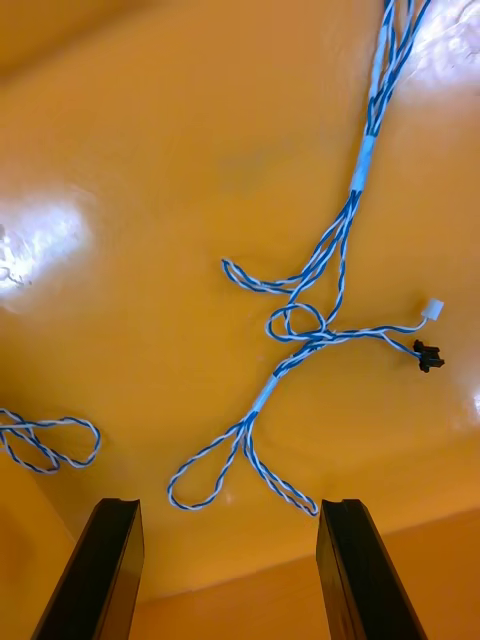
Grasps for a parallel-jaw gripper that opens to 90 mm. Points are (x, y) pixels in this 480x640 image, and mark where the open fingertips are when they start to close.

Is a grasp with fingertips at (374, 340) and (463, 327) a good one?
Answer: No

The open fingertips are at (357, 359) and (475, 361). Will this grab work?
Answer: Yes

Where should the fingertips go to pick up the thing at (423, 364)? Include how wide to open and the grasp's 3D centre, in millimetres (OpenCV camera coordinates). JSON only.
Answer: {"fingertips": [[371, 359], [465, 348]], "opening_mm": 42, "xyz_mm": [83, 16, 175]}

